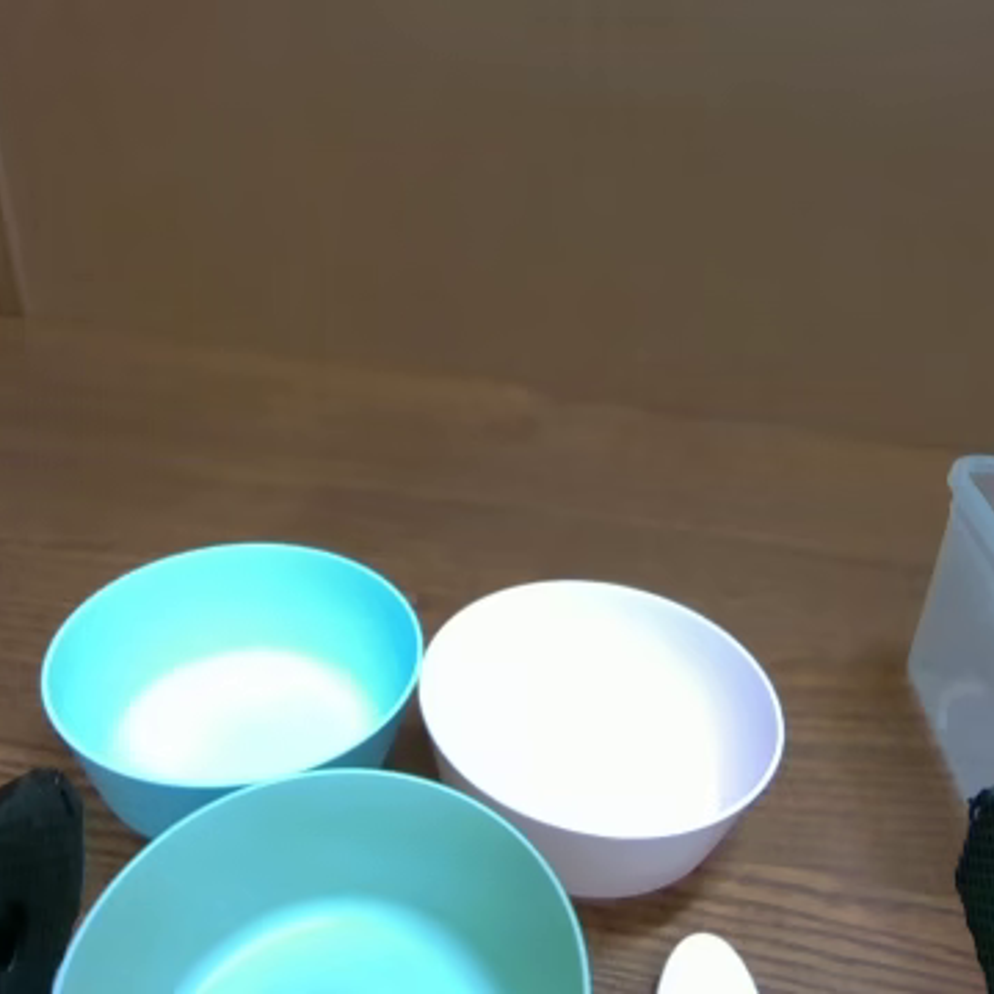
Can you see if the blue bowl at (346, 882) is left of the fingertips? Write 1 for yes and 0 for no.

1

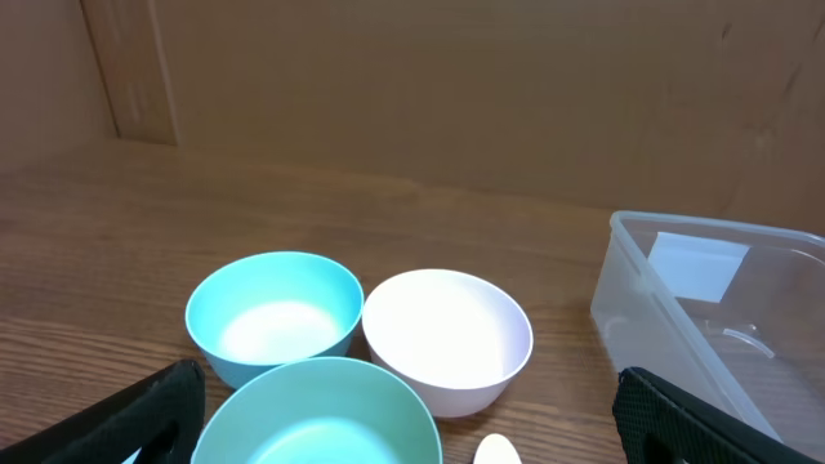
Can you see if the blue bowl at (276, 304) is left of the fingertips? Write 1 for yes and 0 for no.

1

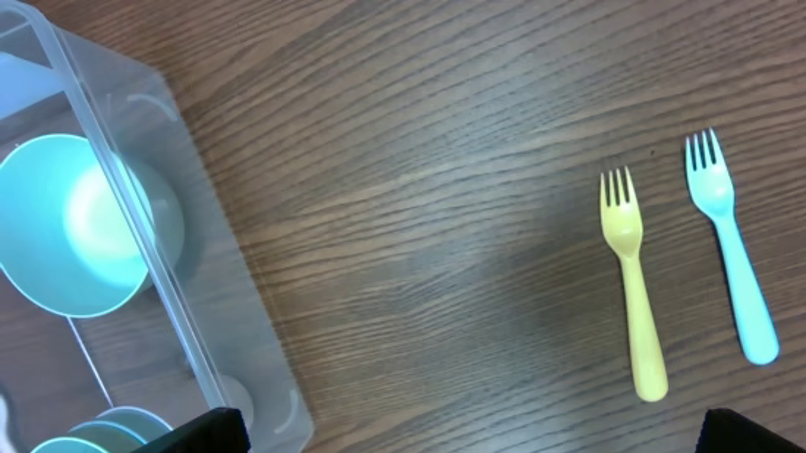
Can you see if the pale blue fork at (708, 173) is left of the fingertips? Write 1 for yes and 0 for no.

0

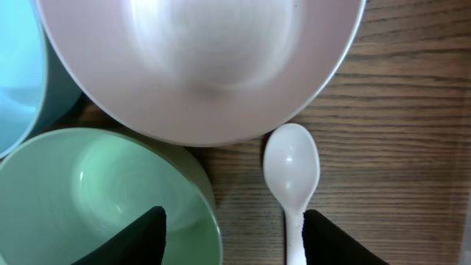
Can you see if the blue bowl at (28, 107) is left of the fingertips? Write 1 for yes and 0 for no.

1

